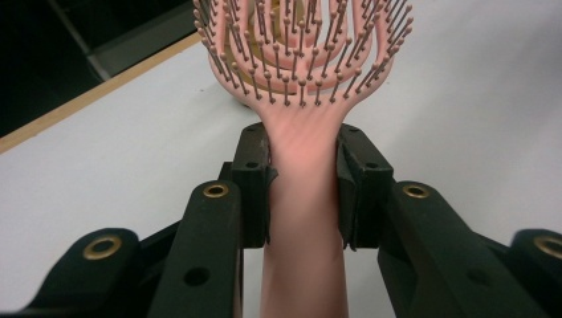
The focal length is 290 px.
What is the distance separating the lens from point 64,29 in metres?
1.246

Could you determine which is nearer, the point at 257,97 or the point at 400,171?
the point at 257,97

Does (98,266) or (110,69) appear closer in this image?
(98,266)

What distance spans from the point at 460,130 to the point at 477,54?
10.3cm

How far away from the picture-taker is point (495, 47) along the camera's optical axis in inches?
9.91

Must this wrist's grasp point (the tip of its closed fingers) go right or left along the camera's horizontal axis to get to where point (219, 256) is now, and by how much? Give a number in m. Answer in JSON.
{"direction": "left", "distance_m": 0.022}

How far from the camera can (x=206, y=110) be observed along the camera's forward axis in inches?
11.10

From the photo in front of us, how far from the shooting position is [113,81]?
16.85 inches

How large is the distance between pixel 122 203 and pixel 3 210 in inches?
4.71

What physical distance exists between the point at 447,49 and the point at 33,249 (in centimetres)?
37.5

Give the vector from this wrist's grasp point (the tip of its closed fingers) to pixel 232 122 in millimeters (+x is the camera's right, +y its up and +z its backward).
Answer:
(-53, 35, -146)

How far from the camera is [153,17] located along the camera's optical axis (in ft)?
4.963

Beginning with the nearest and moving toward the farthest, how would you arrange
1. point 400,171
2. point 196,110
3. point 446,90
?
point 400,171 < point 446,90 < point 196,110

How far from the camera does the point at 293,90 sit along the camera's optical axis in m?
0.098

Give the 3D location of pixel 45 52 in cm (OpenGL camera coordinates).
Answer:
(-102.5, 46.6, -124.2)

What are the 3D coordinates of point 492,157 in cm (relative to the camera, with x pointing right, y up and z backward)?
(13.0, 0.1, -17.5)

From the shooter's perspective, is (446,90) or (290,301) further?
(446,90)

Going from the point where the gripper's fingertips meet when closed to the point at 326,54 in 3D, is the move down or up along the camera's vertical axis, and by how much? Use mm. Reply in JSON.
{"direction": "up", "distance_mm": 38}

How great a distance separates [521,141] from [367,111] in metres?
0.099

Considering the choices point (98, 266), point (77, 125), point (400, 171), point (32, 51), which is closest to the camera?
point (98, 266)

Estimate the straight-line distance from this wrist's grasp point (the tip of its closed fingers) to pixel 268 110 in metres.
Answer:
0.027

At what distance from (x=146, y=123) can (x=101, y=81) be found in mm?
1412

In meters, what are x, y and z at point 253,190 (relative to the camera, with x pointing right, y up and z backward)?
(-0.007, -0.008, -0.079)

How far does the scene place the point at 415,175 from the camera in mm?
178

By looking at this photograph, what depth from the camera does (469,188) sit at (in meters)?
0.164

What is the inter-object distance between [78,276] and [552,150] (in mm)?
232

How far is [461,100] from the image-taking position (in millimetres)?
215
